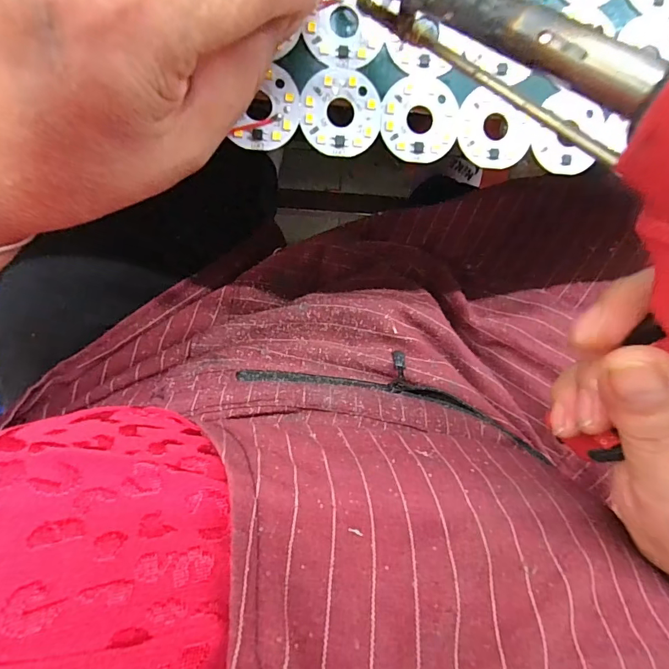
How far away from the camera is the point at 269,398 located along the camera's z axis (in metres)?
0.198

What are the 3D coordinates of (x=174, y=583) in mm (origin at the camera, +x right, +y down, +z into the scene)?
(-41, 64, 108)

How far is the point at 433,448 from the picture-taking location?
0.565 ft

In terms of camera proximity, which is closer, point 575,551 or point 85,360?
point 575,551

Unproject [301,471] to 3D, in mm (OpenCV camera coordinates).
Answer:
(-11, 47, 144)

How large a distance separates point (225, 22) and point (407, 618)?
0.158 meters

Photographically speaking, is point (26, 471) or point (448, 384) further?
point (448, 384)

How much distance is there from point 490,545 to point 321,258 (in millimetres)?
227

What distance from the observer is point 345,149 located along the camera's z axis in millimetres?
164

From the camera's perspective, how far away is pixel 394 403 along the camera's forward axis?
21.4 centimetres

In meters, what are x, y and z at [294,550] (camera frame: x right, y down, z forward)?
(-0.011, 0.062, 0.120)

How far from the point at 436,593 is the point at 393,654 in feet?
0.063

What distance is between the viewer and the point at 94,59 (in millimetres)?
94

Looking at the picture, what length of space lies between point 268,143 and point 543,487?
0.172m

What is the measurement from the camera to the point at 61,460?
0.437 ft

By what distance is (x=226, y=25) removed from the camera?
10.5 cm

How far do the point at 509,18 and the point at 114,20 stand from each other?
3.55 inches

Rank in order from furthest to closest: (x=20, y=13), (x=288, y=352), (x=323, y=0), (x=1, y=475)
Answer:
(x=288, y=352) → (x=323, y=0) → (x=1, y=475) → (x=20, y=13)

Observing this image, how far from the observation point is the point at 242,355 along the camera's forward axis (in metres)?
0.240

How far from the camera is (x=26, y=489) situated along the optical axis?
12.5cm

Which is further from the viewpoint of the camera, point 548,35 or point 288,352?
point 288,352

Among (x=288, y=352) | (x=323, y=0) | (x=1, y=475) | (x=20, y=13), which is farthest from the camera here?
(x=288, y=352)

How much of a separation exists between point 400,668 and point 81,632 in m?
0.076
